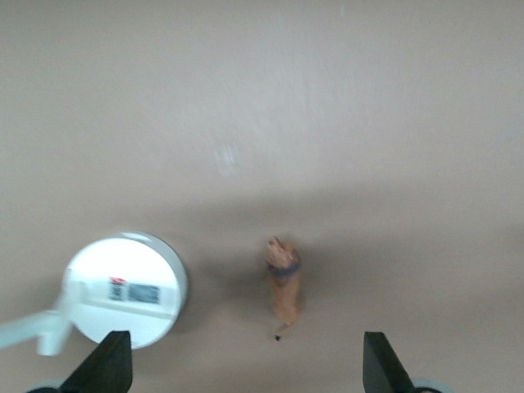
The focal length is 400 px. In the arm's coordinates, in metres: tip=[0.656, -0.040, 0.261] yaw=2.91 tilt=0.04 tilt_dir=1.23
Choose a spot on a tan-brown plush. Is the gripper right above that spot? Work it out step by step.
Tan-brown plush: pixel (283, 259)
Spot straight below the gripper: (265, 217)
Error right in the image ≈ 0.018 m
Error up in the image ≈ -0.027 m
Image right, in the arm's axes = (cos(yaw), sin(yaw)) = (cos(2.91), sin(2.91)) = (-0.973, 0.230)
Image up, in the arm's axes = (-sin(yaw), cos(yaw)) = (-0.230, -0.973)
Move = error right × image right + error up × image up = 0.018 × (-0.973, 0.230) + (-0.027) × (-0.230, -0.973) = (-0.011, 0.030) m
Goal = tip + move = (0.656, -0.040) + (-0.011, 0.030) = (0.645, -0.010) m
Length of the move = √((-0.011)² + 0.030²) = 0.032 m
Lined up (within 0.02 m)? 0.032 ≥ 0.02, so no
